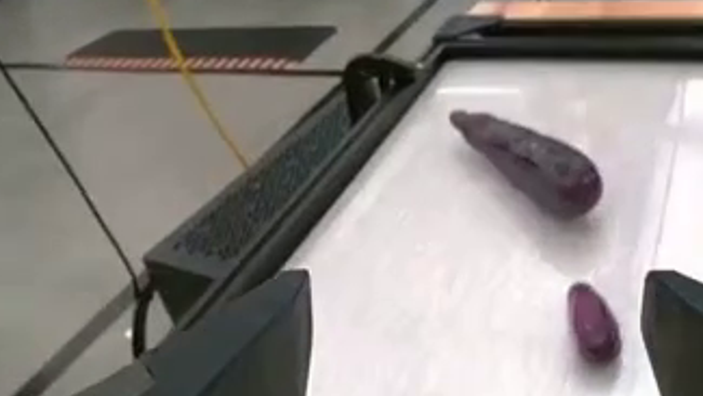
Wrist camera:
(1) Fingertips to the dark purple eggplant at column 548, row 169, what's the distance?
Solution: Roughly 35.8 cm
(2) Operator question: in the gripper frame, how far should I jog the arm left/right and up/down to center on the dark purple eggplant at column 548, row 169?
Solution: 7.1 cm right / 8.8 cm down
